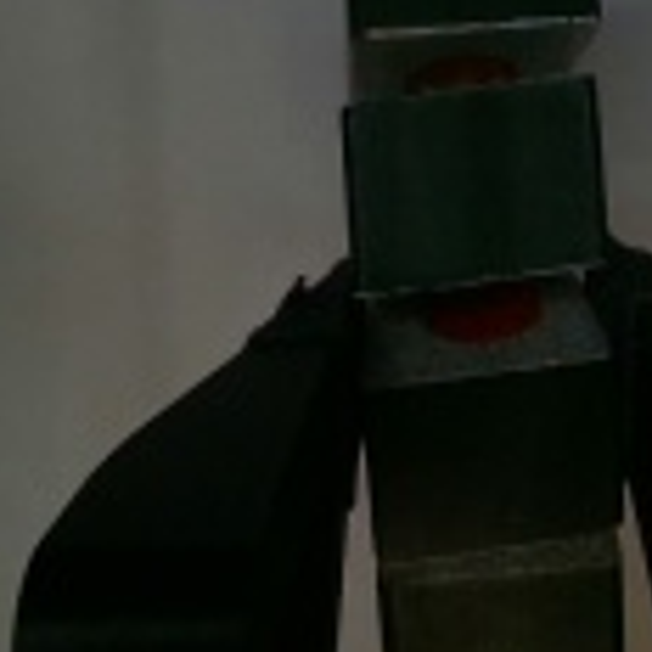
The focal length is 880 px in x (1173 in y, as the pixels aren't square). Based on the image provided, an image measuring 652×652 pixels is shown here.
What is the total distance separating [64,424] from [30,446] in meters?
0.010

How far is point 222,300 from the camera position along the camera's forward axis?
0.698 ft

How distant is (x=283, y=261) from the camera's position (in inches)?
8.15

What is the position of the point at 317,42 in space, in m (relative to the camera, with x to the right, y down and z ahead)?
(-0.002, -0.048, 0.196)

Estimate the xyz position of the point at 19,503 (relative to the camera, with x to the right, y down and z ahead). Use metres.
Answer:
(-0.076, 0.032, 0.236)

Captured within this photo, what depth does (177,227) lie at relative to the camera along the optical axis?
8.37 inches

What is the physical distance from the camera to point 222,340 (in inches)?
8.45

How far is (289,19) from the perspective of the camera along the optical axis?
19.7 cm

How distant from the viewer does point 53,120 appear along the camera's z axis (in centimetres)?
21.6

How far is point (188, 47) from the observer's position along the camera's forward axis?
8.06 inches

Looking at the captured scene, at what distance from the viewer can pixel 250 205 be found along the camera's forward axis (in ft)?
0.679

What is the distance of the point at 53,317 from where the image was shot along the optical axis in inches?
8.86

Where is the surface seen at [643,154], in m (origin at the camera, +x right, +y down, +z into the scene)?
(0.069, -0.027, 0.182)
